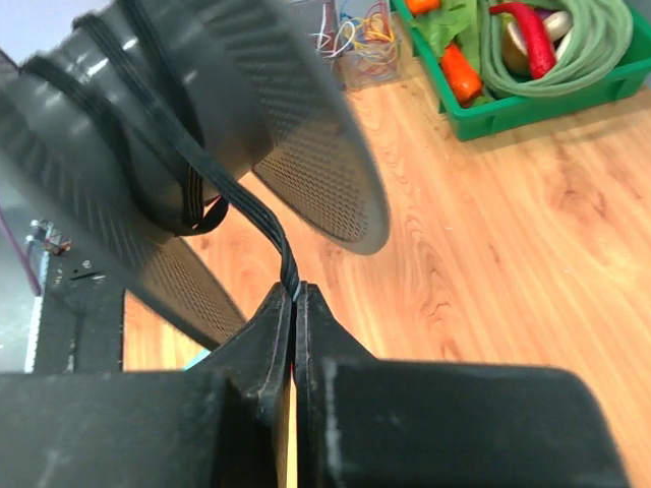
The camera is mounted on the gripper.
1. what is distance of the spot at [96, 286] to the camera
21.9 inches.
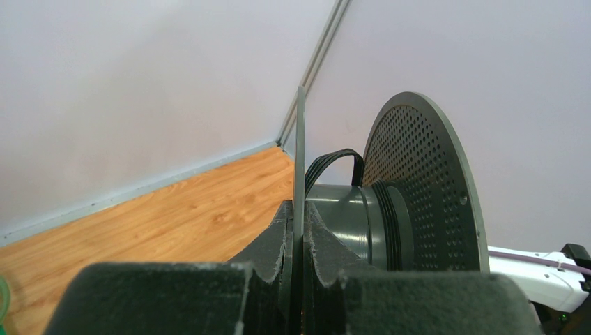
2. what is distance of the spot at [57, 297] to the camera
20.7 inches.
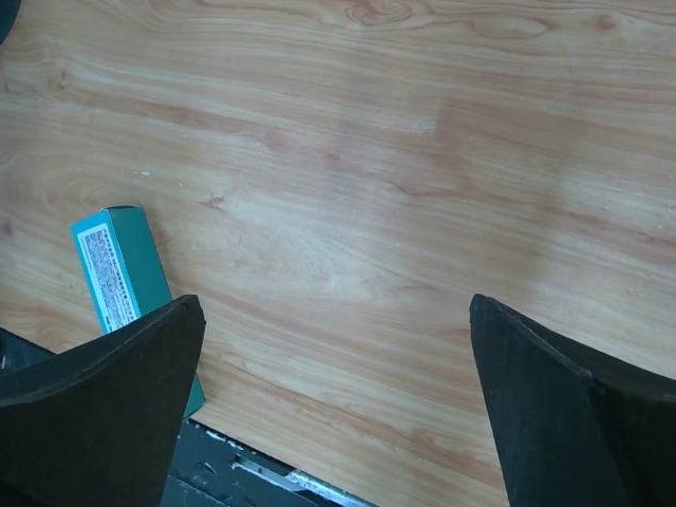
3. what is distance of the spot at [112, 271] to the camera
14.6 inches.
